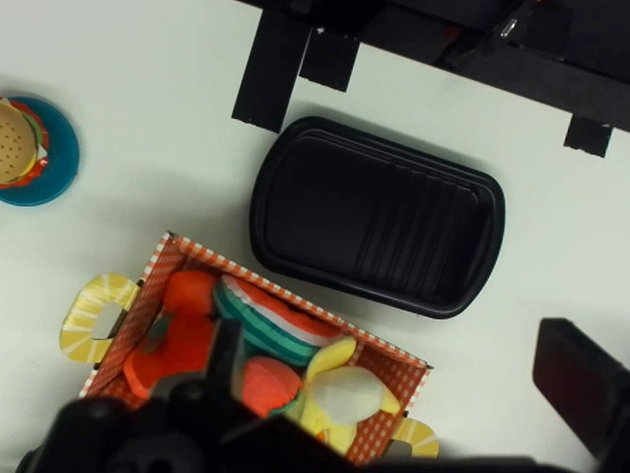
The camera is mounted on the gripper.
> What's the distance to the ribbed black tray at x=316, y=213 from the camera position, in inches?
21.7 in.
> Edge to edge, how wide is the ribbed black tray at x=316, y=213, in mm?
155 mm.
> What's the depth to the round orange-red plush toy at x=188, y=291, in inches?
19.3 in.
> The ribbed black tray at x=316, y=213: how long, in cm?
25.8 cm.
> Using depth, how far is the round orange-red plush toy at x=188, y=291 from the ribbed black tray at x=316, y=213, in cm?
15.4 cm.
